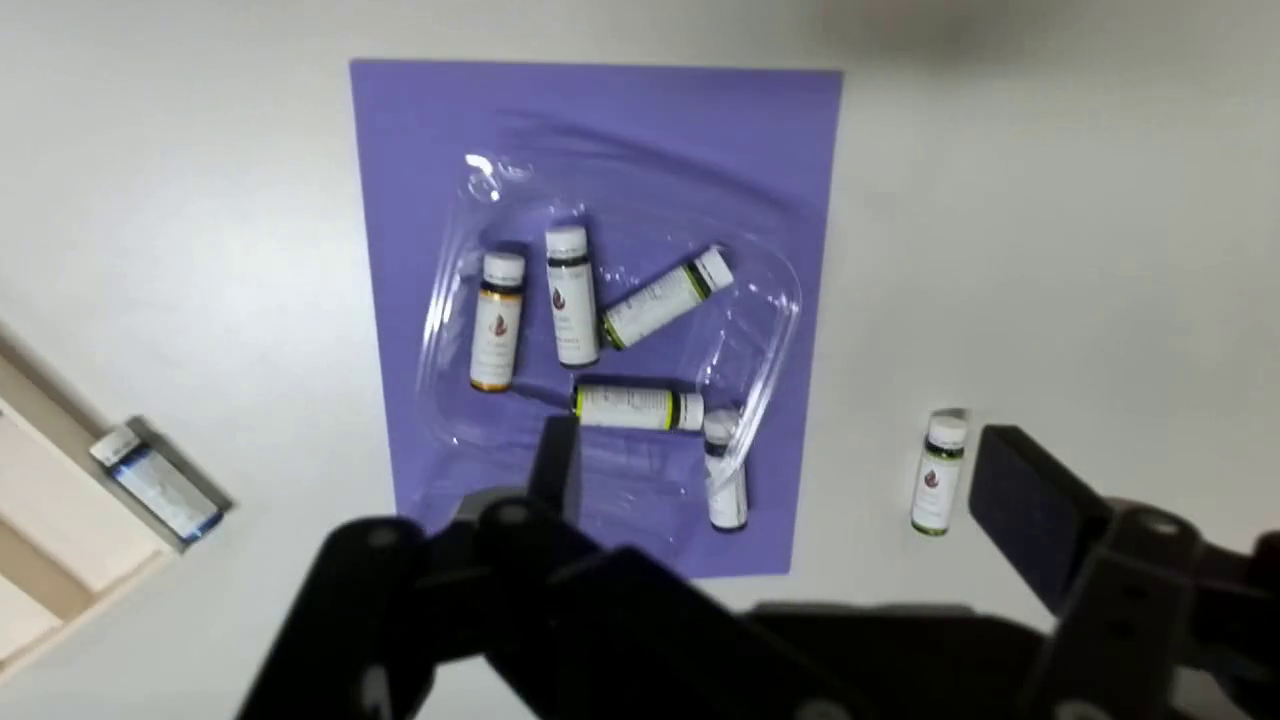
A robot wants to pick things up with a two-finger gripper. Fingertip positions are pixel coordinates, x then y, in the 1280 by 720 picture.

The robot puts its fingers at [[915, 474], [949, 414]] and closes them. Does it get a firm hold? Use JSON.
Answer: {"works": false, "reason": "finger_hits_object"}

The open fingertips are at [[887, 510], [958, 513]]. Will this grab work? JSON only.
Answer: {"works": true}

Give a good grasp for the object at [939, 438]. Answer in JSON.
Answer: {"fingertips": [[900, 470], [960, 470]]}

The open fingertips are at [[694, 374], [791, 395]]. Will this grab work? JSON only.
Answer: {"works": false, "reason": "slips"}

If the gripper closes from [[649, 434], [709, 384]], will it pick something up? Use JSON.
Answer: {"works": true}

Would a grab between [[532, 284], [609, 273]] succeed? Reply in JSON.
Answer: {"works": true}

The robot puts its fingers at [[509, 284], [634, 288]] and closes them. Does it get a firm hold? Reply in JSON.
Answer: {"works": false, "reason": "blocked"}

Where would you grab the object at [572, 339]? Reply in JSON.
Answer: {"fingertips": [[533, 297], [612, 289]]}

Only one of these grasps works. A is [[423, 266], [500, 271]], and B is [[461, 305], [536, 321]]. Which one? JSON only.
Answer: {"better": "B", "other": "finger_hits_object"}

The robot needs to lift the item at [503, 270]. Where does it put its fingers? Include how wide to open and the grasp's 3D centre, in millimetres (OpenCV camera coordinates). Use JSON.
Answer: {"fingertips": [[459, 313], [538, 326]], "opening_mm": 45, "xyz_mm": [-84, -25, 422]}

